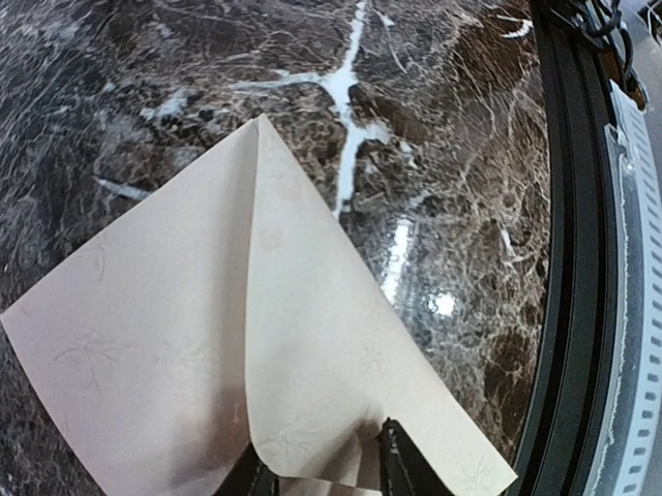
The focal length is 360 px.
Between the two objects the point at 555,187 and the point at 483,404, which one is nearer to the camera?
the point at 483,404

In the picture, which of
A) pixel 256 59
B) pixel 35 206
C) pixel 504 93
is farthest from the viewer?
pixel 504 93

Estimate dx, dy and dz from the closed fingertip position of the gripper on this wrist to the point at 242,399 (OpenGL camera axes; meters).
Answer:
(-0.026, 0.010, -0.003)

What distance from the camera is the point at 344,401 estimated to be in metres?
0.100

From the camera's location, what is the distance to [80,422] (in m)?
0.082

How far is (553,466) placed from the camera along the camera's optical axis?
11.1 cm

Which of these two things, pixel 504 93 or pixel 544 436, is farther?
pixel 504 93

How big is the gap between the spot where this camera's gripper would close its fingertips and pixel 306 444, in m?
0.008

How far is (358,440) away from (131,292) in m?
0.082

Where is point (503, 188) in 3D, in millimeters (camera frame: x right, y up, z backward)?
(78, 26, -139)

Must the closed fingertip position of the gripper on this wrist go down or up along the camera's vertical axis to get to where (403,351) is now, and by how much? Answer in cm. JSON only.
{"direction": "up", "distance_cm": 2.1}

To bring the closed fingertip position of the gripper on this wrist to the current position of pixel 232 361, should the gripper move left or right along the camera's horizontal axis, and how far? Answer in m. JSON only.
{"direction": "left", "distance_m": 0.029}

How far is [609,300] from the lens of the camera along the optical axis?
13.9 centimetres

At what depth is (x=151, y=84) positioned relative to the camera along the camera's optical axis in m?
0.117

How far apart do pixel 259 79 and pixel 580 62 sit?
9.62 inches

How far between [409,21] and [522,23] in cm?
10.9

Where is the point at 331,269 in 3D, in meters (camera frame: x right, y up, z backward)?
(0.003, -0.006, -0.110)

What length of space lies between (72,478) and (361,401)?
99mm

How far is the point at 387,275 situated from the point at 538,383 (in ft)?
0.265

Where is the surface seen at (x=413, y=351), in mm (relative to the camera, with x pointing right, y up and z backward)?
(30, -34, -112)

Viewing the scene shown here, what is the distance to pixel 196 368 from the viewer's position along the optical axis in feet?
0.312

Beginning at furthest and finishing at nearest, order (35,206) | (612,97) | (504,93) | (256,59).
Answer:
(612,97)
(504,93)
(256,59)
(35,206)

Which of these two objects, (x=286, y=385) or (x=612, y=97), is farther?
(x=612, y=97)

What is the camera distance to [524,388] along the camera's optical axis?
0.386 feet

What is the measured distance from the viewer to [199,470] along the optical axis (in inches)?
3.46

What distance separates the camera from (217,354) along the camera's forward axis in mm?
97

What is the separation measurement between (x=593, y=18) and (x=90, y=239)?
0.409m
